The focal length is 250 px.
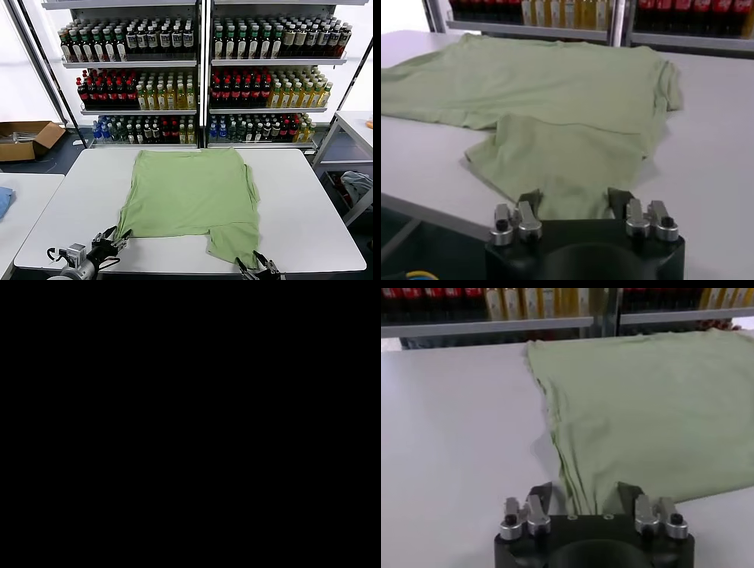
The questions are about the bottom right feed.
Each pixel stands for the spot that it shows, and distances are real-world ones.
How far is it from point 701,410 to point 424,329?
3.390 feet

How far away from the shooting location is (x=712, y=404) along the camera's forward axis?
34.3 centimetres

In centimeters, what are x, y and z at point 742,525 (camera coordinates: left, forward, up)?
(-13.8, 19.2, -7.7)

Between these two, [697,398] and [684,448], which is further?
[697,398]

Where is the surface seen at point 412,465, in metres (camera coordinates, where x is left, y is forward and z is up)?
(0.161, 0.260, -0.038)

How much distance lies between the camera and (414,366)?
470mm

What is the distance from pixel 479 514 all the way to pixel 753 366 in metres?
0.510

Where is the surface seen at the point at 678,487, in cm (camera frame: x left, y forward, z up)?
(-10.1, 22.5, -5.3)

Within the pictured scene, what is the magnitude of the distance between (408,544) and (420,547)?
12mm

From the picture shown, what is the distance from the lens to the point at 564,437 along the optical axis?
0.280 meters

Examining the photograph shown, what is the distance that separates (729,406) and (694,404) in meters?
0.046

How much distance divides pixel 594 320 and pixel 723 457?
95.6 centimetres

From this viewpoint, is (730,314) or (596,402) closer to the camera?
(596,402)

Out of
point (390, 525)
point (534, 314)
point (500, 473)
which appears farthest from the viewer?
point (534, 314)

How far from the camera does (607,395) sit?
1.192 feet

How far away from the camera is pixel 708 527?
192mm

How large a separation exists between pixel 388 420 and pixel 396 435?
4.1 cm

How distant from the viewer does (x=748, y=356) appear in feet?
1.576

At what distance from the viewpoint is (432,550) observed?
0.184m

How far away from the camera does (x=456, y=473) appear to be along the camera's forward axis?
9.84 inches

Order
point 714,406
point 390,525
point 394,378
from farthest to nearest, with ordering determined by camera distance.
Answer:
1. point 394,378
2. point 714,406
3. point 390,525

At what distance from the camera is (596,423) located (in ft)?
0.997
